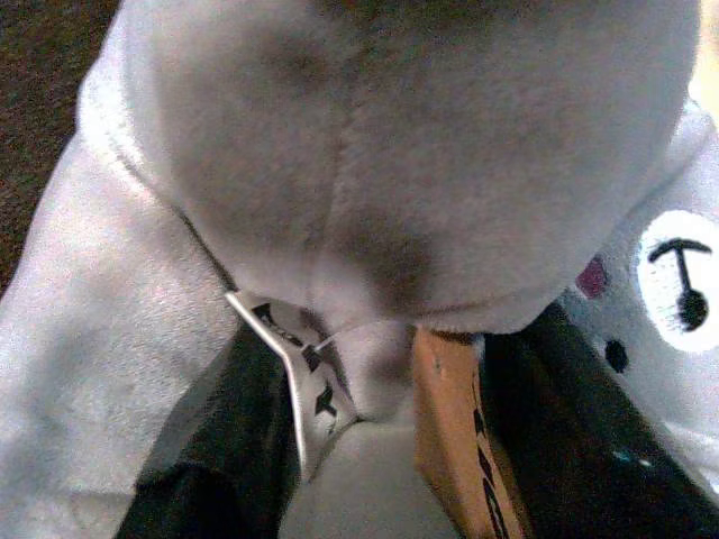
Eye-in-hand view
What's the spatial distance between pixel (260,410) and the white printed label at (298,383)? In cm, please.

~1 centimeter.

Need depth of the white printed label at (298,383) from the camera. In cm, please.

~8 centimeters.

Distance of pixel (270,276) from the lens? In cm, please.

~8 centimeters.

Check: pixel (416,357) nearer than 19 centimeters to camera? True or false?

True.

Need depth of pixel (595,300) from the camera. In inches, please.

~3 inches.

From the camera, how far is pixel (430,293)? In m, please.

~0.07 meters.

